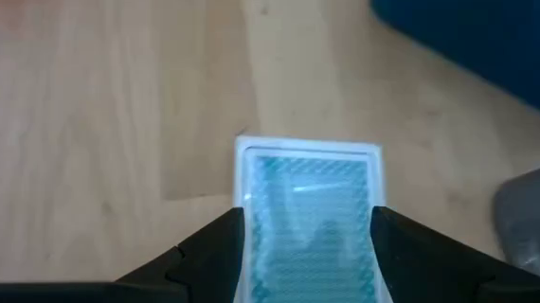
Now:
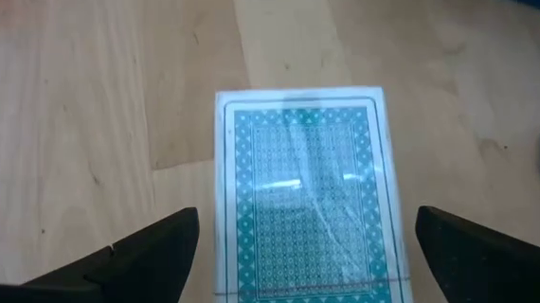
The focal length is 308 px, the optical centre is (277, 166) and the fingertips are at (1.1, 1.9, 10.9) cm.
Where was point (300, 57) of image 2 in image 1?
[306, 107]
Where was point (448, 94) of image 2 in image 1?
[425, 151]
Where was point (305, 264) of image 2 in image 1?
[309, 300]
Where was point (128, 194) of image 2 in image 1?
[140, 222]
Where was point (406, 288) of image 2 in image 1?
out of view
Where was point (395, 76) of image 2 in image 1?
[384, 131]
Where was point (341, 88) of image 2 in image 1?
[345, 143]
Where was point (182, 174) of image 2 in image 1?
[192, 207]
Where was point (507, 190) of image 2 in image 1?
[468, 239]
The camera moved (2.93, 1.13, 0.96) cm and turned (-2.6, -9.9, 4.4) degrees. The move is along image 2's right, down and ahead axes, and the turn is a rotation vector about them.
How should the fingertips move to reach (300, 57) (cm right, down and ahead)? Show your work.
Same point in image 1: (306, 107)
Lens distortion: small
Without the rotation = (306, 107) rotated by (2.6, 9.9, -4.4) degrees = (356, 86)
Disparity in x = 356 - 300 = 56 px
Pixels from centre = 356 - 277 = 79 px
Depth = (focal length × move right - pixels from centre × move ahead) / disparity = (308 × 2.93 - 79 × 0.96) / 56 = (902.44 - 75.84) / 56 = 826.6 / 56 = 14.8 cm
Right of the camera = (x - centre x) × depth / focal length = (300 - 277) × 14.8 / 308 = 1.1 cm
Down from the camera = (y - centre y) × depth / focal length = (57 - 166) × 14.8 / 308 = -5.2 cm
Offset = (right, down, depth) - fingertips = (1.1, -5.2, 14.8) - (1.1, 1.9, 10.9) = (0.0, -7.1, 3.9) cm
Would closing now pinch that exact spot? no
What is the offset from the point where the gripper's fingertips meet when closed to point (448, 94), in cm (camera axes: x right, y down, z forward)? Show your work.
Same point in image 1: (425, 151)
Lens distortion: small
Without the rotation = (425, 151) rotated by (2.6, 9.9, -4.4) degrees = (496, 120)
Disparity in x = 496 - 448 = 48 px
Pixels from centre = 496 - 277 = 219 px
Depth = (focal length × move right - pixels from centre × move ahead) / disparity = (308 × 2.93 - 219 × 0.96) / 48 = (902.44 - 210.24) / 48 = 692.2 / 48 = 14.4 cm
Right of the camera = (x - centre x) × depth / focal length = (448 - 277) × 14.4 / 308 = 8.0 cm
Down from the camera = (y - centre y) × depth / focal length = (94 - 166) × 14.4 / 308 = -3.4 cm
Offset = (right, down, depth) - fingertips = (8.0, -3.4, 14.4) - (1.1, 1.9, 10.9) = (6.9, -5.3, 3.5) cm
Would closing now pinch that exact spot? no
